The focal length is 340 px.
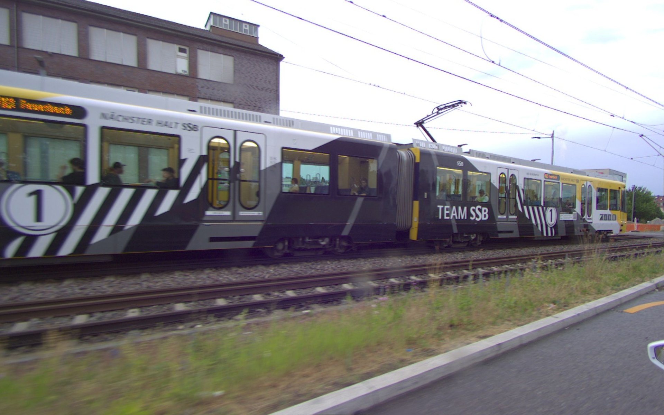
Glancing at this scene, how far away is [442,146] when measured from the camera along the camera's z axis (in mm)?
12466

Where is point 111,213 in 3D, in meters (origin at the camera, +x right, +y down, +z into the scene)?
(-4.52, 0.07, 6.91)

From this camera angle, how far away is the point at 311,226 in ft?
30.4

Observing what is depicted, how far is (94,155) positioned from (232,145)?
274cm

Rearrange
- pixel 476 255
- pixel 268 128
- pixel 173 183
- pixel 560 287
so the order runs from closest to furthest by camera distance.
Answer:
pixel 560 287, pixel 173 183, pixel 268 128, pixel 476 255

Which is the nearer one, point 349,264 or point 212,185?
point 349,264

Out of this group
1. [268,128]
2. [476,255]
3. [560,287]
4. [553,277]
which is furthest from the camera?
[476,255]

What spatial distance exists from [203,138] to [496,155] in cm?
1181

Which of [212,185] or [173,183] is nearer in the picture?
[173,183]

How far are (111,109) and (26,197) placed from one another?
217 cm

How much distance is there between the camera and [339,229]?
9.78m

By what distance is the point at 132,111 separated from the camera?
7074 mm

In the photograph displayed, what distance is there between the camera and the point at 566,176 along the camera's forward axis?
55.5 ft

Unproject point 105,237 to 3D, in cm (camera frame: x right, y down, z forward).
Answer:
(-462, 52, 686)

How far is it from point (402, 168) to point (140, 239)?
25.4 ft

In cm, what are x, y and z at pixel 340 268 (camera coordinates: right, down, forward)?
(14, 142, 863)

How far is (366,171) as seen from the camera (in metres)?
12.5

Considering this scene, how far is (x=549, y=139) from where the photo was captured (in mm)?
27107

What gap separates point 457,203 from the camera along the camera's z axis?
40.5 feet

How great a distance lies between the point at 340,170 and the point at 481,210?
5.79 meters

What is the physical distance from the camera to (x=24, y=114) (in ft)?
20.3

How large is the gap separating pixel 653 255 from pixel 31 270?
1564 cm

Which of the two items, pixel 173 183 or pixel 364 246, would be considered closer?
pixel 173 183
